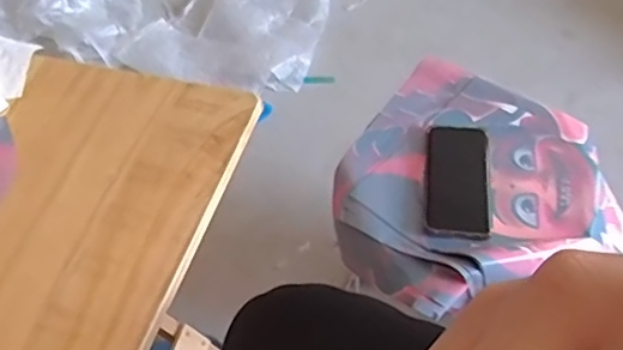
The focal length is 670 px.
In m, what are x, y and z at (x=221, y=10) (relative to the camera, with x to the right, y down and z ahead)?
(-0.217, -0.396, 1.602)

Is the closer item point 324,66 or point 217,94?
point 217,94

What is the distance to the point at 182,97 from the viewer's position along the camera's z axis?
791 millimetres

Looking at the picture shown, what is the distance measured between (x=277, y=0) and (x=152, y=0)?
1.034 ft

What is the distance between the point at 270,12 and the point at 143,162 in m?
0.920

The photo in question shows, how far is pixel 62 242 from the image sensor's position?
0.697 meters

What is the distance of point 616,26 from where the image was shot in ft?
4.650

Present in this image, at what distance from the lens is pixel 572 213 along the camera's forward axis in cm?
76.5

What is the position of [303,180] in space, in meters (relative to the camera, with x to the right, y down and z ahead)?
(-0.016, 0.011, 1.348)

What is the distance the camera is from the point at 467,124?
0.850 meters

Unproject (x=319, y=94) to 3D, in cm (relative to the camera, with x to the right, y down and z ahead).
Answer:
(1.7, -17.8, 146.3)

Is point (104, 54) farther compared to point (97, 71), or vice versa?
point (104, 54)

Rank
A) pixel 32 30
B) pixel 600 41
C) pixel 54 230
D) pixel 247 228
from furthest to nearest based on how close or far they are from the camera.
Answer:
pixel 32 30 → pixel 600 41 → pixel 247 228 → pixel 54 230

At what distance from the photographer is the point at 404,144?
848 millimetres

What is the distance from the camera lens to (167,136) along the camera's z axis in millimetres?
760

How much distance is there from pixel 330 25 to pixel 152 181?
3.012ft

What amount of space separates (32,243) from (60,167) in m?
0.096

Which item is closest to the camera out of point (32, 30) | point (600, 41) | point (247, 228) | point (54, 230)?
point (54, 230)

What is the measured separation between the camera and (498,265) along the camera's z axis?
70.7 centimetres

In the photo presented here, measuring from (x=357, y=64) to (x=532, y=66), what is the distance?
15.02 inches

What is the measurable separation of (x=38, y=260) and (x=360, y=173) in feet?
1.238

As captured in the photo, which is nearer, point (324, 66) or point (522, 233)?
point (522, 233)

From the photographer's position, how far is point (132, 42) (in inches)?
60.55
